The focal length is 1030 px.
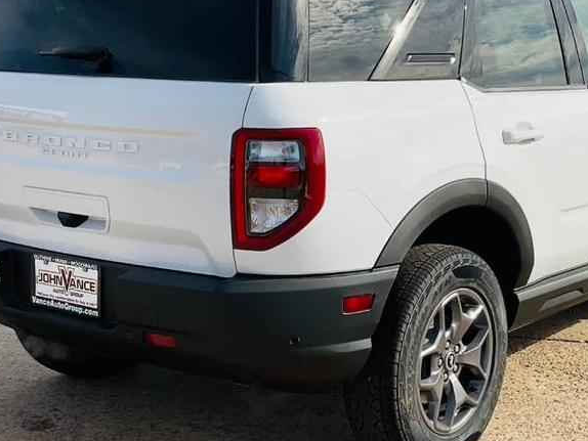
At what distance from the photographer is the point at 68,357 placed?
449cm

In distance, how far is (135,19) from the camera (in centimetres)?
344

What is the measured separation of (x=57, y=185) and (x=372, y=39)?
1169 mm

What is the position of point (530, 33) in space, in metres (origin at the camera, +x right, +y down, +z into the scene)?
(0.97, -0.77, 4.18)

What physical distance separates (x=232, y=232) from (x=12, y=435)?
1.52 metres

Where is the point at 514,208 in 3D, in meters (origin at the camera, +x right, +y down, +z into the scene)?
(0.83, -0.05, 3.83)

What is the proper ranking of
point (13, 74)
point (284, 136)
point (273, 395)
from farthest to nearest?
point (273, 395) → point (13, 74) → point (284, 136)

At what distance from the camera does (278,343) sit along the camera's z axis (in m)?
3.14

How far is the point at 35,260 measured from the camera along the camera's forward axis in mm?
3612

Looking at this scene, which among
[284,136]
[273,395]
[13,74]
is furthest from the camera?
[273,395]

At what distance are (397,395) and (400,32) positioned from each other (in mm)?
1235

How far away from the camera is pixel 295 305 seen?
3123 millimetres

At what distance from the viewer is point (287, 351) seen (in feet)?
10.4

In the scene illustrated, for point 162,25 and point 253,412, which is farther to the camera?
point 253,412

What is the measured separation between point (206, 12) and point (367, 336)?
1156 millimetres

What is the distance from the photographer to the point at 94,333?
3438 millimetres

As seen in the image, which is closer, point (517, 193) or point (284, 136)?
point (284, 136)

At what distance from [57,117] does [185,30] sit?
0.55 metres

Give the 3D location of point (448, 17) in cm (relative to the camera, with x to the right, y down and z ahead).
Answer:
(56, -74, 372)

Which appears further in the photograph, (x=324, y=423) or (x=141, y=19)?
(x=324, y=423)

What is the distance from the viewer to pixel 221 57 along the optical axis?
126 inches

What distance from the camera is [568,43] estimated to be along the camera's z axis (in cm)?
437

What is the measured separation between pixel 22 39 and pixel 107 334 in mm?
1166
